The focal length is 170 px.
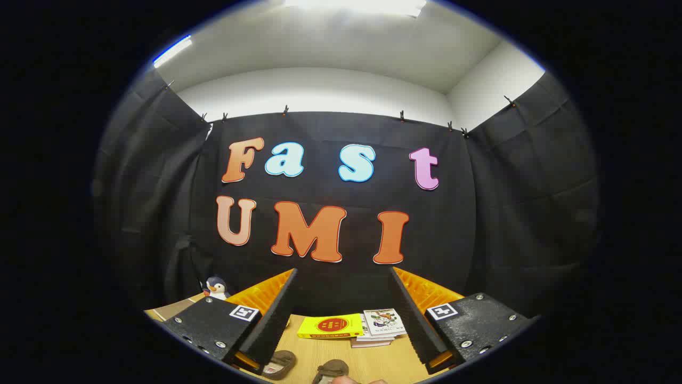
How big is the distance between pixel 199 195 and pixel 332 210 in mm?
1026

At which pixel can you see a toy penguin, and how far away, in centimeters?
[216, 288], 56.4 centimeters

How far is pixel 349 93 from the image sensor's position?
1677 mm

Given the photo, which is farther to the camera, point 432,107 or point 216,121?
point 432,107

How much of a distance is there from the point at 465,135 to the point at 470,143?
12.1 cm

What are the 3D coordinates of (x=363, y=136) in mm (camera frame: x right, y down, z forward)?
(114, -474, 1091)

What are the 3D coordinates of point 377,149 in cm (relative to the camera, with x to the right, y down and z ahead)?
(20.2, -36.4, 106.9)

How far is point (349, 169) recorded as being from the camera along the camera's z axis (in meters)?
1.009

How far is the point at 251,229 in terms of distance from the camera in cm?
90.0

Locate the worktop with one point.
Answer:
[373,360]

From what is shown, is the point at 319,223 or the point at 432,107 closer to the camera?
the point at 319,223

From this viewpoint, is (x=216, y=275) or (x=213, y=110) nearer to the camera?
(x=216, y=275)

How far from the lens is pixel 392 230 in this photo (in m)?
0.936

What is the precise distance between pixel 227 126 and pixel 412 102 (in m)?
2.109

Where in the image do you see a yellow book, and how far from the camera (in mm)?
[330,325], 538 mm

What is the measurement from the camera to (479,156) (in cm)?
108.1

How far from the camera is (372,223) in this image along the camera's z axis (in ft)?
3.067

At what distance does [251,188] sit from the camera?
0.958m

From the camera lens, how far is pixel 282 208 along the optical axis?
921 mm

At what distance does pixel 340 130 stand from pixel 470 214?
113.6 centimetres
